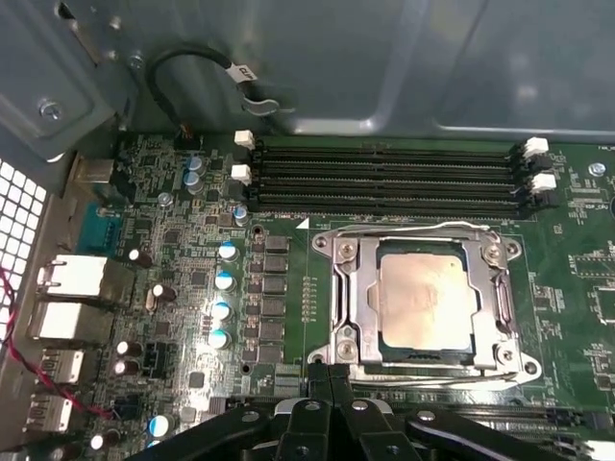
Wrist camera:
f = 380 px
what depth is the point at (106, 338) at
around 17.2 cm
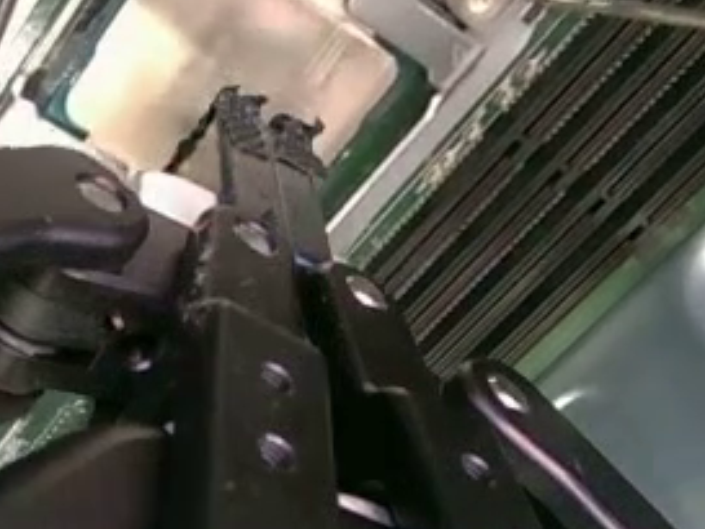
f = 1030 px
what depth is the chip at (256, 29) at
around 15.9 cm
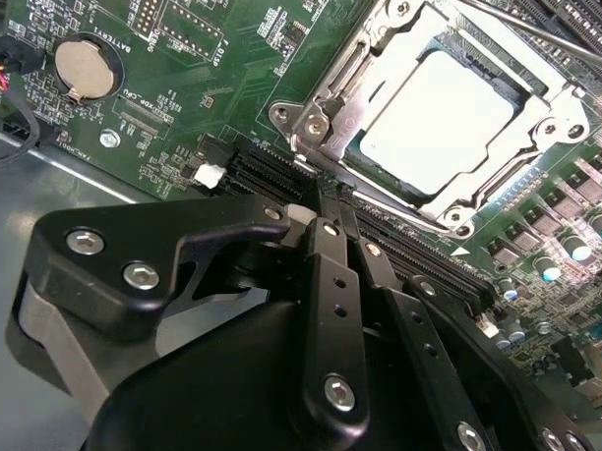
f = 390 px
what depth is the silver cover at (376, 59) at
around 12.7 cm
